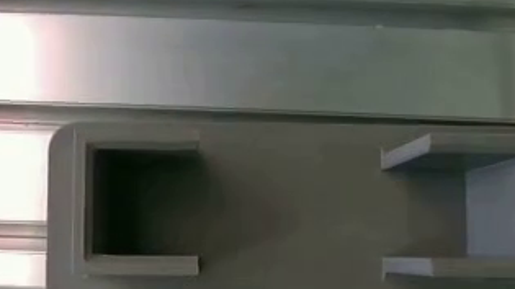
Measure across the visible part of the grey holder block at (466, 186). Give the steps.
Actual span ≈ 3.8 cm
Endpoints: (466, 133), (466, 276)
Apparent span = 276 − 133 = 143 px
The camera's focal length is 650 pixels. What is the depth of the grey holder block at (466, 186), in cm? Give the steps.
Depth = focal length × actual span / apparent span = 650 × 3.8 / 143 = 17.3 cm
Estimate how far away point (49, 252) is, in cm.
20.7
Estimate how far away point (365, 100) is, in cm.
21.5
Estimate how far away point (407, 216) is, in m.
0.208
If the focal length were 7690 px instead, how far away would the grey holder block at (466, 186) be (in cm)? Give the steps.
Depth = focal length × actual span / apparent span = 7690 × 3.8 / 143 = 204.3 cm
